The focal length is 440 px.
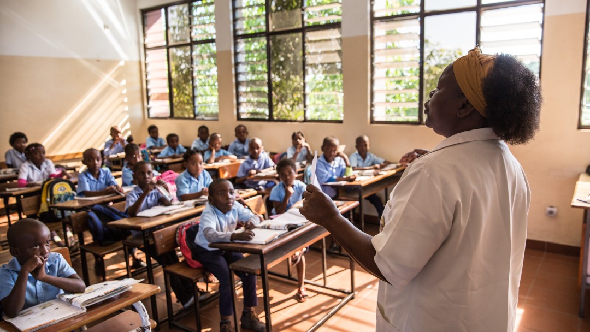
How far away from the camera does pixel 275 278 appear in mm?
3721

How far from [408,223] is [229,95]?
252 inches

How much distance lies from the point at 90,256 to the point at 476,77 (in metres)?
4.41

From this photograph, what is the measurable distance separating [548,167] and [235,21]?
4842 millimetres

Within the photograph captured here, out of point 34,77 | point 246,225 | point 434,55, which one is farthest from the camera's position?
point 34,77

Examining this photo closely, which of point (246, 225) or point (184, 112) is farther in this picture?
point (184, 112)

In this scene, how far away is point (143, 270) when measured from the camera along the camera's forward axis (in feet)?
12.9

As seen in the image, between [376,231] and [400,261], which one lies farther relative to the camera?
[376,231]

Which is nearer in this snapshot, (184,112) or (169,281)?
(169,281)

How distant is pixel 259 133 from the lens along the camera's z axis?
6.77 meters

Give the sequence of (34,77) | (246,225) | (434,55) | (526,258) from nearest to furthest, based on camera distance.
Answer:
(246,225) → (526,258) → (434,55) → (34,77)

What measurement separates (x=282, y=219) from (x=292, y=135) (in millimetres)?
3230

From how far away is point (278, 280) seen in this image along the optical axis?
3678 millimetres

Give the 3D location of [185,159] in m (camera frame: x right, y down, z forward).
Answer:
(-1.06, -0.07, 4.23)

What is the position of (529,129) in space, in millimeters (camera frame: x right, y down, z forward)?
(519, -82, 972)

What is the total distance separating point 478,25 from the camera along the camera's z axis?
4629 mm

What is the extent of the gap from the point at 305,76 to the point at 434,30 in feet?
6.04

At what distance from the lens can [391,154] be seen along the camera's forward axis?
5402 mm

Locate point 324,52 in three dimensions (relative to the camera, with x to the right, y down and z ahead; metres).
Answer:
(0.39, -1.52, 5.87)

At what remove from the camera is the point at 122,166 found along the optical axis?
23.8 ft

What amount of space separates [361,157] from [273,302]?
2612 mm

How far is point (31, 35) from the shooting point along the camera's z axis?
23.2 ft

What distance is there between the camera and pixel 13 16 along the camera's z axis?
270 inches
